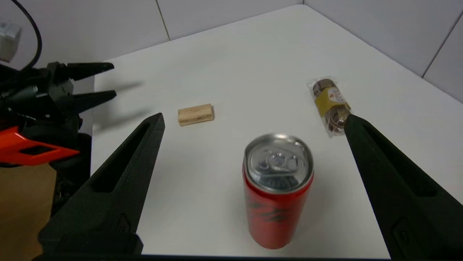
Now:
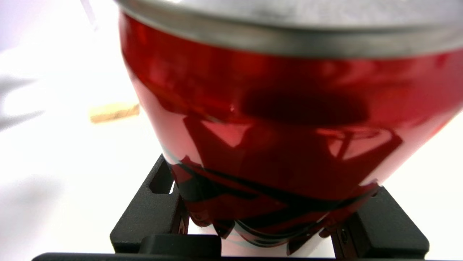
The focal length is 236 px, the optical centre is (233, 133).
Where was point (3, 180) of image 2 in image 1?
hidden
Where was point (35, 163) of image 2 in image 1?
hidden
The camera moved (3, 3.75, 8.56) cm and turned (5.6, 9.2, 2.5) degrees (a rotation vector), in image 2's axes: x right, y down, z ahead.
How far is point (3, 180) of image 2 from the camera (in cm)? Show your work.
In image 1: hidden, so can't triangulate
Depth ≈ 27.6 cm
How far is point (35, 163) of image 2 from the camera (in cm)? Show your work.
In image 1: hidden, so can't triangulate
Depth ≈ 29.5 cm
